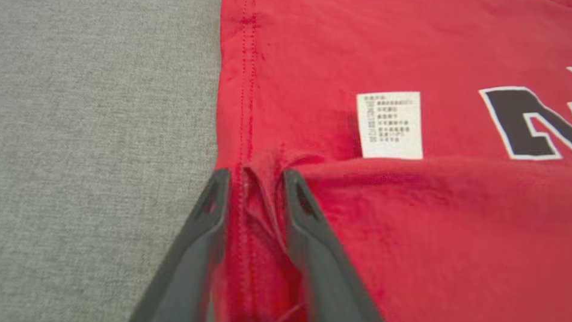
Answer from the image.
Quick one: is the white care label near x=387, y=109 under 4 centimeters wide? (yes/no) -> yes
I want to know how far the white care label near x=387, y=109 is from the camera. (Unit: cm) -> Close to 12.7 centimeters.
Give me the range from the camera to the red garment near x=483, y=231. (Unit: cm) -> Depth: 11.7 centimeters.
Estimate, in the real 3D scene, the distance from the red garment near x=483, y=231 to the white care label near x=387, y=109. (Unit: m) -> 0.063 meters
